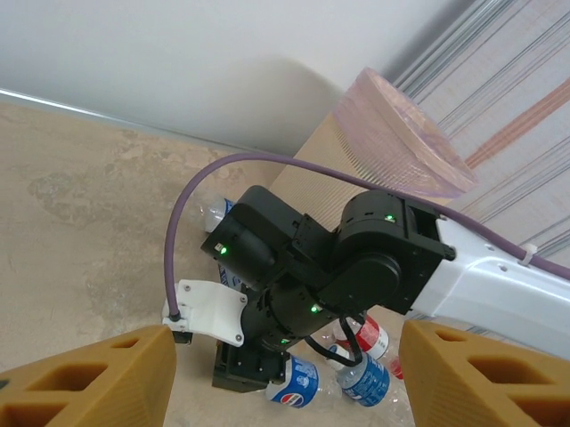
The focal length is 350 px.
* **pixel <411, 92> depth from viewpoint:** 33 in.
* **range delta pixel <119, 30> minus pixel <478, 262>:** 12 in.
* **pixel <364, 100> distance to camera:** 21 in.
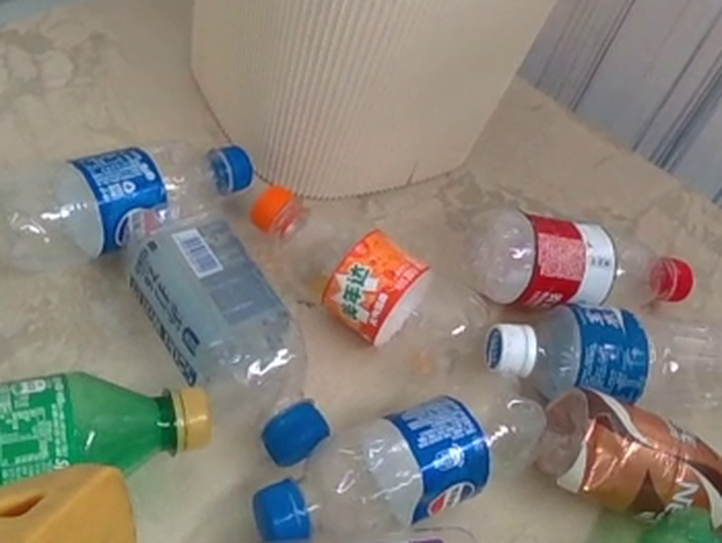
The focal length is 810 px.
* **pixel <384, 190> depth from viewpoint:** 24 in.
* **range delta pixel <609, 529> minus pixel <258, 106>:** -3 in.
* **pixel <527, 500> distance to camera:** 18 in.
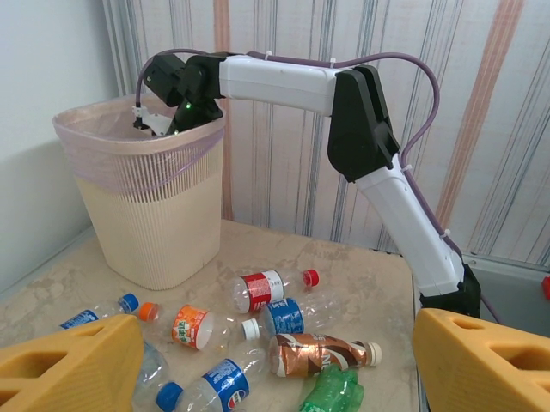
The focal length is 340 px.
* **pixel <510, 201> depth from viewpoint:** 27 in.
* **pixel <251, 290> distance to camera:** 22 in.
